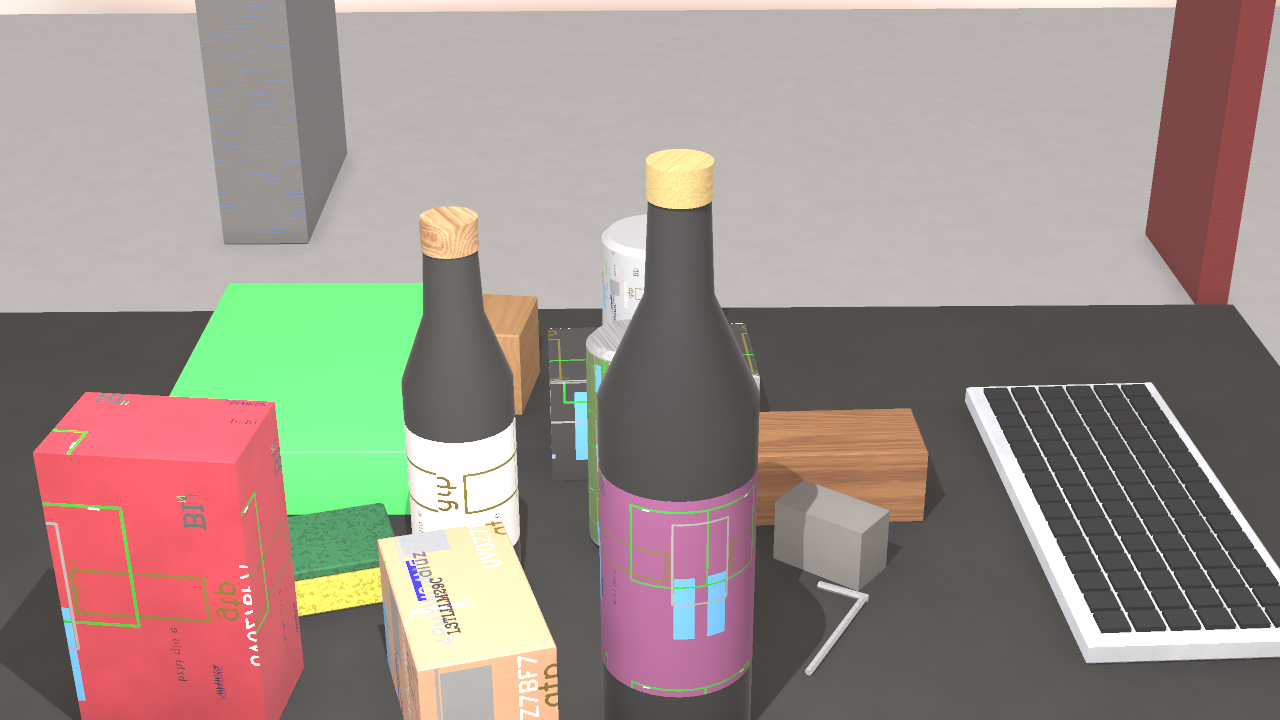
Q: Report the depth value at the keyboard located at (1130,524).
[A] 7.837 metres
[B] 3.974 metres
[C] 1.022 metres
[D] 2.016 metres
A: C
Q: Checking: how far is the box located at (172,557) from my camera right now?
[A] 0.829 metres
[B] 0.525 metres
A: A
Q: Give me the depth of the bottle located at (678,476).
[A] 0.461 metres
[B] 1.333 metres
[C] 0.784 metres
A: C
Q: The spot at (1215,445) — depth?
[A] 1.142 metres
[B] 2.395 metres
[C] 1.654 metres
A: A
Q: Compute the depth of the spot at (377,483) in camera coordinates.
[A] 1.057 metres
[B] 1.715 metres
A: A
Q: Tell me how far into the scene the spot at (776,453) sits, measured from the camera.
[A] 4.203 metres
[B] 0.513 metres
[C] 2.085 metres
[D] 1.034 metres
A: D
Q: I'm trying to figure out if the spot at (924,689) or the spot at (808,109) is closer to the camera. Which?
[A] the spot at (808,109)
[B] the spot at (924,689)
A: B
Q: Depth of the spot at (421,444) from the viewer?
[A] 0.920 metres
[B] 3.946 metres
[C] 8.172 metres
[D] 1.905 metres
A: A
